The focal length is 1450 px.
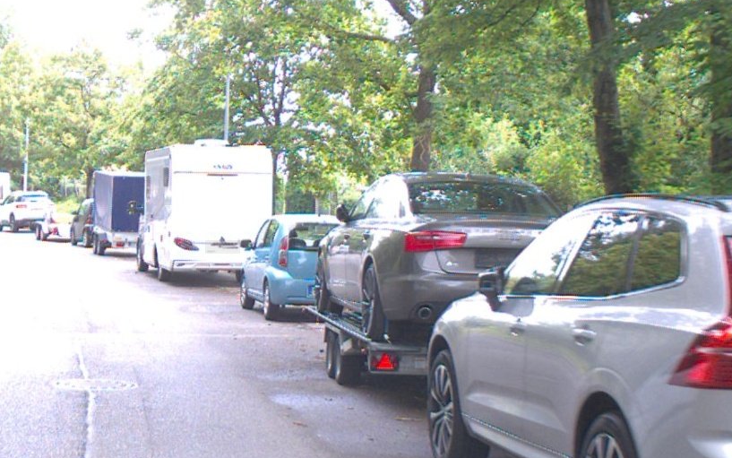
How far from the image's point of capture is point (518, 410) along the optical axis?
303 inches

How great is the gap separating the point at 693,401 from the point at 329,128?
34.5 metres

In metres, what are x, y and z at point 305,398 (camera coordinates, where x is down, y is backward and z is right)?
(1.38, -12.40, -0.53)

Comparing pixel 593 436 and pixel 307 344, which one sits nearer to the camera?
pixel 593 436

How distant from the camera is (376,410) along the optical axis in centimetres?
1184

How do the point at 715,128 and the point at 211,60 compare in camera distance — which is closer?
the point at 715,128

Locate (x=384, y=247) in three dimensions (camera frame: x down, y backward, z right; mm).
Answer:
(144, -11697, 142)

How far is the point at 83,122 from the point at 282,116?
20237mm

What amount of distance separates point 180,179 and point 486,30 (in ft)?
39.7

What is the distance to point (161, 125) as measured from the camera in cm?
4540

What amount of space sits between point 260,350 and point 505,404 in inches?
346

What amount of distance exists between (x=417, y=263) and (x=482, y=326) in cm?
315

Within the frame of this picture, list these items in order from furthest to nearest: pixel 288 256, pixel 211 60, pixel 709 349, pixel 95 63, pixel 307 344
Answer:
pixel 95 63, pixel 211 60, pixel 288 256, pixel 307 344, pixel 709 349

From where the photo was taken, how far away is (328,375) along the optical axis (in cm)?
1424

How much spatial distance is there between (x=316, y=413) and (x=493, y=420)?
351 centimetres

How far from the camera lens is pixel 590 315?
6879 mm

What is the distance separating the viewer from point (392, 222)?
1192 centimetres

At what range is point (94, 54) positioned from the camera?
6178 centimetres

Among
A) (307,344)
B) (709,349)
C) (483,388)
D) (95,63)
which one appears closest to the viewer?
(709,349)

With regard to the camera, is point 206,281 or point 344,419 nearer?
point 344,419

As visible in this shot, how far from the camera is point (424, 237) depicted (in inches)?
462

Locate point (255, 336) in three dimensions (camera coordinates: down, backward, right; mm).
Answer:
(1314, -18513, -1417)

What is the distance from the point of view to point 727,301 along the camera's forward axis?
5.85 m
